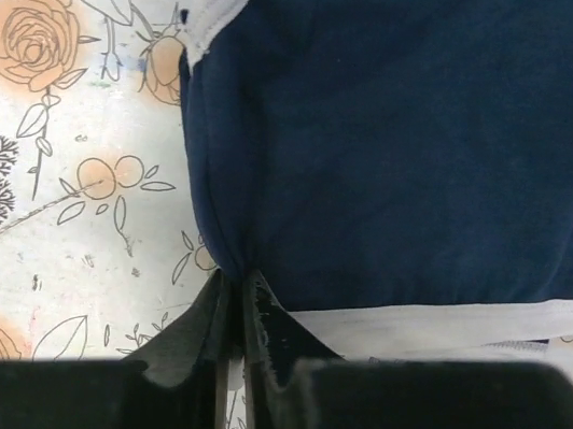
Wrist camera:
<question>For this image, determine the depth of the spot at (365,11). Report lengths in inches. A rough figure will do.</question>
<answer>5 in.</answer>
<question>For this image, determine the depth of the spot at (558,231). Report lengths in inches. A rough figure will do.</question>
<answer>7 in.</answer>
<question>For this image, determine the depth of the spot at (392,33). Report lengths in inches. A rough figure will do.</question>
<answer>5 in.</answer>
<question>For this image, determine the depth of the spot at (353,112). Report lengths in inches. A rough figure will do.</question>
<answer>6 in.</answer>
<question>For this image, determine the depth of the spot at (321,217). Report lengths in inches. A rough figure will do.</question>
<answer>6 in.</answer>
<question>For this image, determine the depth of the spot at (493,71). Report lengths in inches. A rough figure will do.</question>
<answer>6 in.</answer>
